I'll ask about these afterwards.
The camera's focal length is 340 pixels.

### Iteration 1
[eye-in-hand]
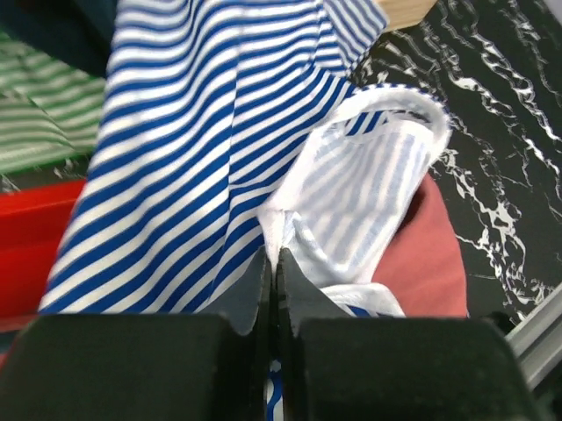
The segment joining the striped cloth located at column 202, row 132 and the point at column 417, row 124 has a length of 12.3 centimetres.
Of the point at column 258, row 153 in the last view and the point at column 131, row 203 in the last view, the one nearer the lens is the point at column 131, row 203 in the last view.
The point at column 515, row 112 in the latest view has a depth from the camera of 38.7 centimetres.

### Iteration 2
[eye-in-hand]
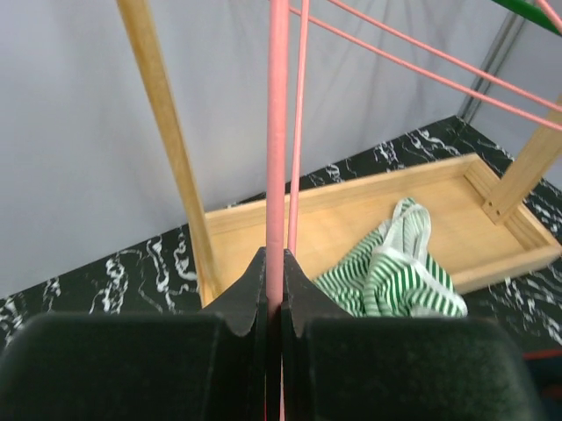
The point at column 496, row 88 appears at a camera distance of 75.4 centimetres.
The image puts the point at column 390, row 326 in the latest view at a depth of 3.4 centimetres.
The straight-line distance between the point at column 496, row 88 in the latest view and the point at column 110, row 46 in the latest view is 77.5 centimetres.
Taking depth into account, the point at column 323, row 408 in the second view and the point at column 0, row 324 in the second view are 66.2 centimetres apart.
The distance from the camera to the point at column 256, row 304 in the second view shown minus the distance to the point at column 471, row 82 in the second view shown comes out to -69.2 centimetres.
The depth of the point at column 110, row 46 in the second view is 36.2 centimetres.
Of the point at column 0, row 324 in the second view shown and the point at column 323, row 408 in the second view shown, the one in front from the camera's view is the point at column 323, row 408 in the second view shown.
